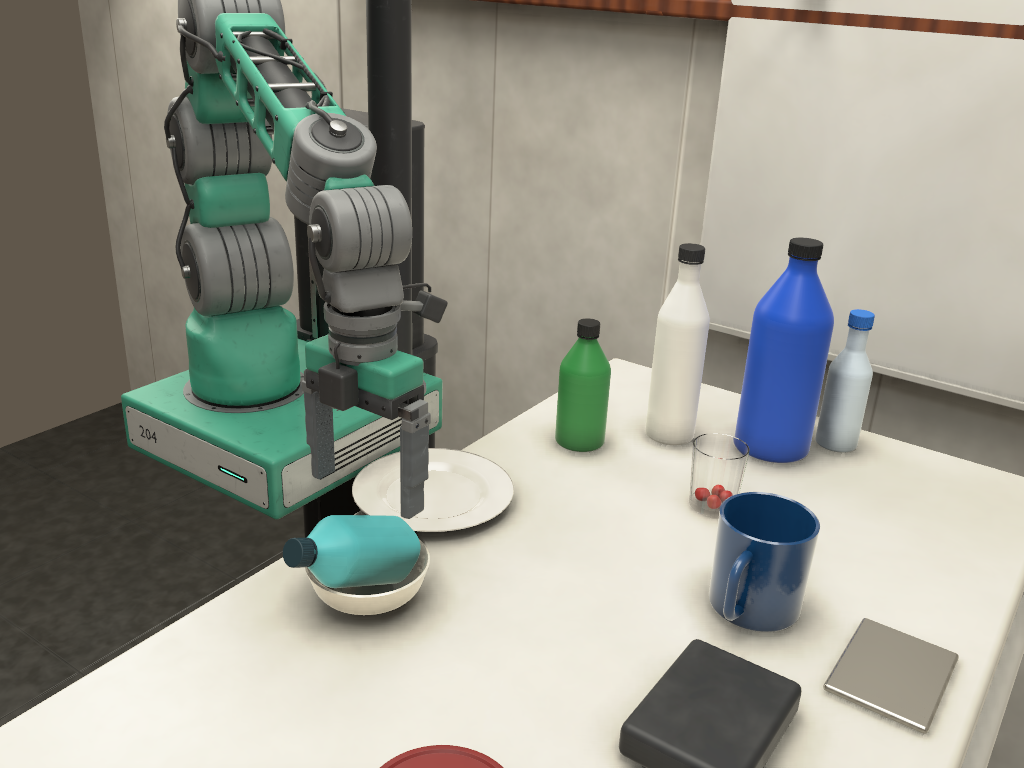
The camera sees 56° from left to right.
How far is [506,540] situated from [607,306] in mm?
1029

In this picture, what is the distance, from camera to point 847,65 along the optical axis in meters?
1.538

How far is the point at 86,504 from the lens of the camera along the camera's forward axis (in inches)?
111.36

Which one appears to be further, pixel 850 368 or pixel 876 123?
pixel 876 123

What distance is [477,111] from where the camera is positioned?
6.861ft

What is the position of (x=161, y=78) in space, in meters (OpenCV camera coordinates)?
(-0.980, -0.854, 2.671)

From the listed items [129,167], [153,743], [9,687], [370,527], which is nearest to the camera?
[153,743]

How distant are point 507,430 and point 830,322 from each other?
1.517 ft

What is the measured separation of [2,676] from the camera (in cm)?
216.5

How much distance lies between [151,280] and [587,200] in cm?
164.3

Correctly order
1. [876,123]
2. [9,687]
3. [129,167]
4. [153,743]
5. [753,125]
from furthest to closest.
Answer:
[129,167]
[9,687]
[753,125]
[876,123]
[153,743]

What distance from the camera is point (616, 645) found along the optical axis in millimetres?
952

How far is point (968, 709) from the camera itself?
2.921 feet

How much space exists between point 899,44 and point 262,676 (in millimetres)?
1300

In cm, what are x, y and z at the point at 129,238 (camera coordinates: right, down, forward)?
(-120.5, -45.8, 300.9)

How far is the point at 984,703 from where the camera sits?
1.002 m

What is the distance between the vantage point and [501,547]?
1.099 m

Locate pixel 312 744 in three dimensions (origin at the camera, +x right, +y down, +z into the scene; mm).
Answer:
(-171, 309, 818)

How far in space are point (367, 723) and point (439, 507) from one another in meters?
0.355

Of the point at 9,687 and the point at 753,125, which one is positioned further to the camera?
the point at 9,687

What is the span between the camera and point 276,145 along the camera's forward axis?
90.1 centimetres

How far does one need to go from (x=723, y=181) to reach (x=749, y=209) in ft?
0.228

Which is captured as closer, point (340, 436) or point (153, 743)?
point (153, 743)
